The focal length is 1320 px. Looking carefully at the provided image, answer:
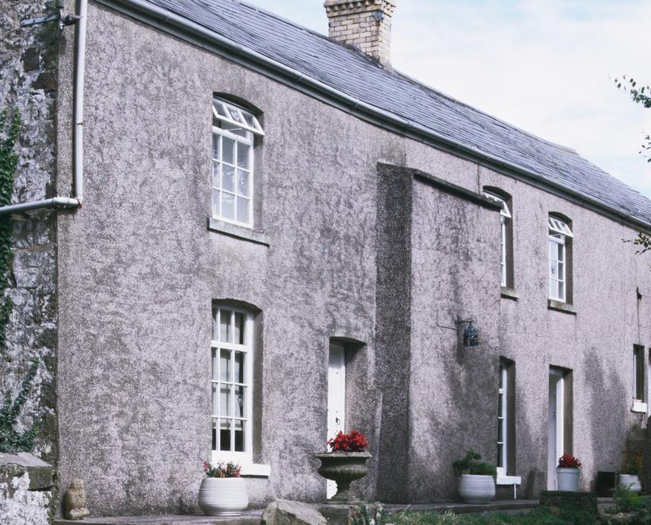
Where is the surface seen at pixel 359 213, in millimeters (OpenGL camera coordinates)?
(478, 696, -18854)

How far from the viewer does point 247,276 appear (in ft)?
53.9

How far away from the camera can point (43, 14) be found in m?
14.4

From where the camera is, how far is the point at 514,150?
25.6m

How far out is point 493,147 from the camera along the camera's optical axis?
23.7 meters

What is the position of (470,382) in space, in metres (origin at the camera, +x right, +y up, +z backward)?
(2.20, -1.83, -20.07)

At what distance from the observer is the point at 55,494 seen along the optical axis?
13.6 meters

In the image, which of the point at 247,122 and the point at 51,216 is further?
the point at 247,122

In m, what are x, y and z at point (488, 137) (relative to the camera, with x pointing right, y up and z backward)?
(3.08, 2.36, -24.97)

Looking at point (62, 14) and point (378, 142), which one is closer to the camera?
point (62, 14)

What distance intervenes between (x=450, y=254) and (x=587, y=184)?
913 centimetres

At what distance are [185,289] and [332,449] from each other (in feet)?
8.24

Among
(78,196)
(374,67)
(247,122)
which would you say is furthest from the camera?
(374,67)

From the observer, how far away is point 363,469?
14.9 meters

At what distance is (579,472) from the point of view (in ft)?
77.2

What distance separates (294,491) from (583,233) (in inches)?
417

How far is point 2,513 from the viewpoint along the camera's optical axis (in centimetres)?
1278

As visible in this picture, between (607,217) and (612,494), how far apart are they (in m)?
7.00

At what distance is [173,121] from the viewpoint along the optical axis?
15.4m

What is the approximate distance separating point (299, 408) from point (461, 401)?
357 cm

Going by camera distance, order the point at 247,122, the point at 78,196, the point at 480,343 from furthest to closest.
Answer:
1. the point at 480,343
2. the point at 247,122
3. the point at 78,196

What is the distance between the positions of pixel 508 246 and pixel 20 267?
35.5ft

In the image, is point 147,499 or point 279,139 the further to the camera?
point 279,139
